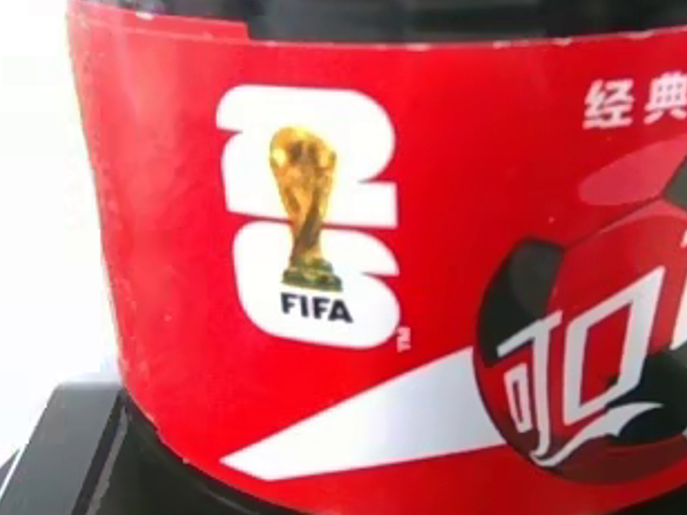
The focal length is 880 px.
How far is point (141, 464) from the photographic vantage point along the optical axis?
7.3cm

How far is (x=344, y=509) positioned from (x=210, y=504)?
0.01 m

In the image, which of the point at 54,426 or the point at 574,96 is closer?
the point at 574,96

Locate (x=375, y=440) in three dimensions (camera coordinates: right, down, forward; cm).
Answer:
(0.2, 1.2, 5.9)

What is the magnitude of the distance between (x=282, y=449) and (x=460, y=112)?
1.04 inches

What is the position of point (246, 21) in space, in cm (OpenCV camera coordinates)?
(-0.6, -1.4, 5.4)

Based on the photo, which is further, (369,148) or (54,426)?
(54,426)

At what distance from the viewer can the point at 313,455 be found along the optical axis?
0.199 feet

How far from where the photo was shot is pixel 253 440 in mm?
62

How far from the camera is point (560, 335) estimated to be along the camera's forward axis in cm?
5.7

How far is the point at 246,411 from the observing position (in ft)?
0.20

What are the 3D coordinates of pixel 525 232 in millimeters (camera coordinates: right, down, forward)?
(11, -2, 55)

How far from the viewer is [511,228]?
2.14 inches

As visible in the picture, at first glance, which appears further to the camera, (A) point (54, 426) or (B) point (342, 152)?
(A) point (54, 426)

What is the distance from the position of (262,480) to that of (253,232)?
0.063ft

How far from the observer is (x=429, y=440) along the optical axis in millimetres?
59

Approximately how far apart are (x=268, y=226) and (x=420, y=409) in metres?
0.02

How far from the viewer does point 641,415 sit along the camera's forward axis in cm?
6.1

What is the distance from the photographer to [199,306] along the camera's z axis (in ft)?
0.20
